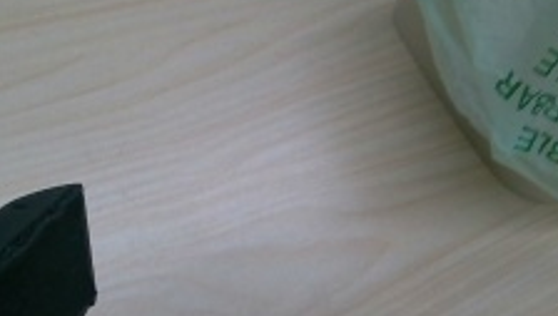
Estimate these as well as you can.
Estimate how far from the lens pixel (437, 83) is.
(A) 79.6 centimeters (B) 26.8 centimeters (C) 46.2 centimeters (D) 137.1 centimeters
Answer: B
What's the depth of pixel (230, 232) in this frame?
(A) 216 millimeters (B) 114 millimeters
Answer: A
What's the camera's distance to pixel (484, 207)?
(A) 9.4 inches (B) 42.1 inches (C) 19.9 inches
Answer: A
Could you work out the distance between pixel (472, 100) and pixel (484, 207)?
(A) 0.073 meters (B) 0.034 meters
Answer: A
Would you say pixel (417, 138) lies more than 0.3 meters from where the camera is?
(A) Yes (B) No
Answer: B
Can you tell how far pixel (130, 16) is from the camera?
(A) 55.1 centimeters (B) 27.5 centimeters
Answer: B
